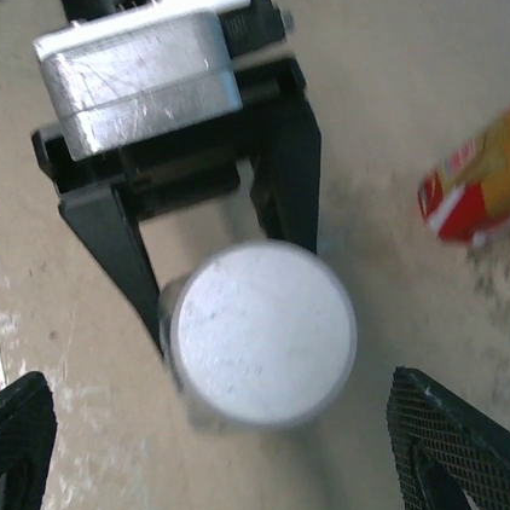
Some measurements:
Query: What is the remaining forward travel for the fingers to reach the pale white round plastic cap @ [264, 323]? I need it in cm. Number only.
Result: 0.8
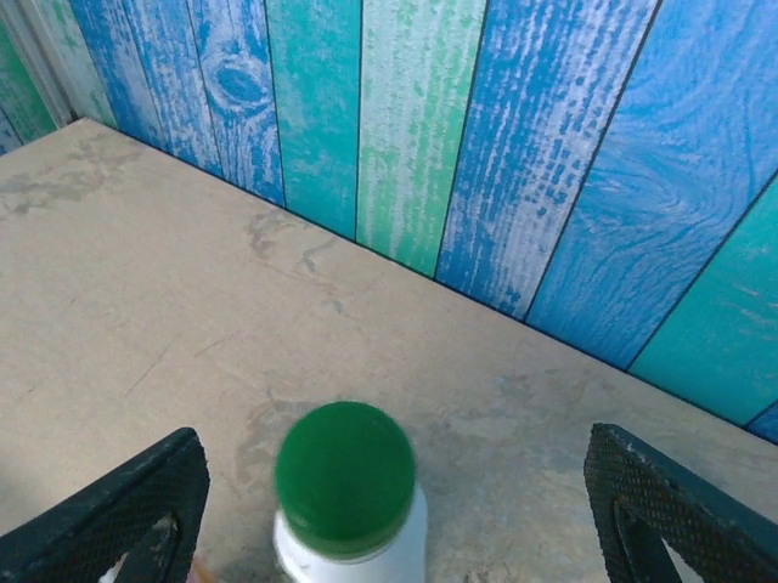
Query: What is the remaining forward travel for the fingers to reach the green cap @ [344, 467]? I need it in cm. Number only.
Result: 2.2
